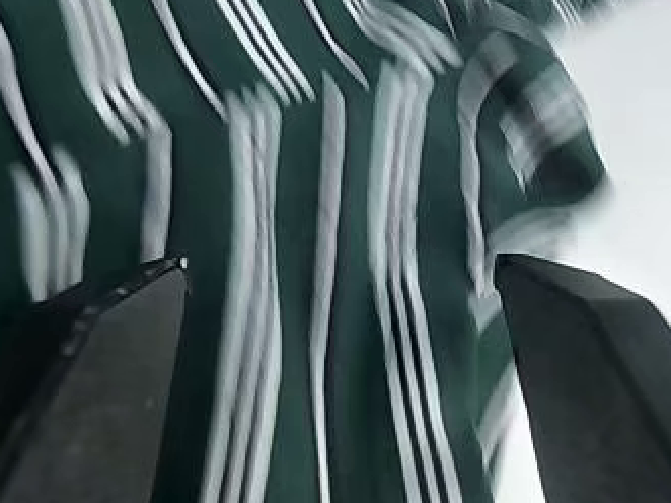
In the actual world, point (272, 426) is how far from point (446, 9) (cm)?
13.6 centimetres.

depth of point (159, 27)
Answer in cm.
13.9 centimetres.

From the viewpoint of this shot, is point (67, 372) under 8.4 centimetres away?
Yes.

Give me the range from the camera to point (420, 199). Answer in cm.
14.6 centimetres.

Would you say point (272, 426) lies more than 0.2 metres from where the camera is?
No.

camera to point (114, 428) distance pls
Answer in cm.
7.1 centimetres.

